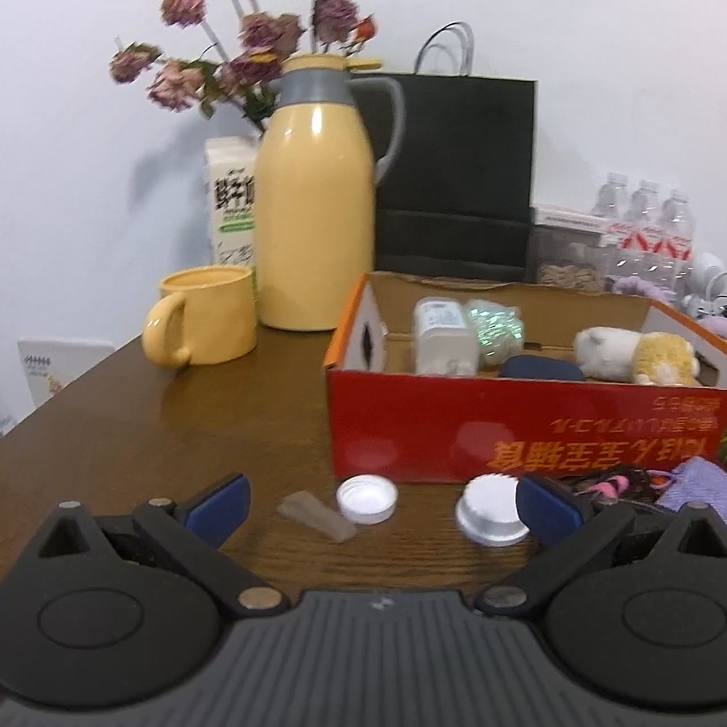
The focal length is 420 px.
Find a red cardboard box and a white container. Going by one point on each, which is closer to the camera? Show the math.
Red cardboard box: pixel (555, 442), depth ≈ 21.3 cm
White container: pixel (440, 336), depth ≈ 28.0 cm
Comparison: 21.3 < 28.0
Answer: red cardboard box
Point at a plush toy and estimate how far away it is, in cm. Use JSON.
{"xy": [638, 350], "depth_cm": 31.1}
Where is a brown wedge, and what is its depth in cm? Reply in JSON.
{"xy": [317, 515], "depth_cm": 20.7}
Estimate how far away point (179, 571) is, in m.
0.068
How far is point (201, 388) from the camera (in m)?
0.330
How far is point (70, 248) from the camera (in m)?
0.712
